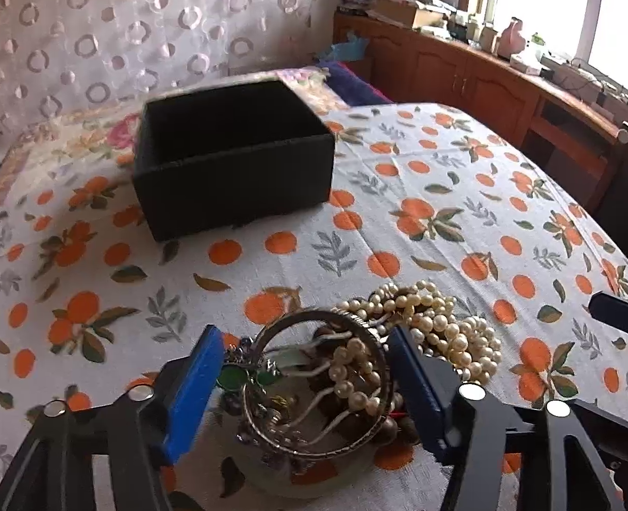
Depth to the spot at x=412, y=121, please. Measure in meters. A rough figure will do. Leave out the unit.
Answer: 0.34
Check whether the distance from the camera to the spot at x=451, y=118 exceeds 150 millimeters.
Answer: yep
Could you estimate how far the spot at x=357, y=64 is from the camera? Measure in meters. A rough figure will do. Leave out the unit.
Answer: 1.59
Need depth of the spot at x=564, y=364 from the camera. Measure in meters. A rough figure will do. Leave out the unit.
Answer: 0.15
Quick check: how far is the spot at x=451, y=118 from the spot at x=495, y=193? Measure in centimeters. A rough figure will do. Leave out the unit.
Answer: 16
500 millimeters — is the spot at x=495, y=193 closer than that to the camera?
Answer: yep
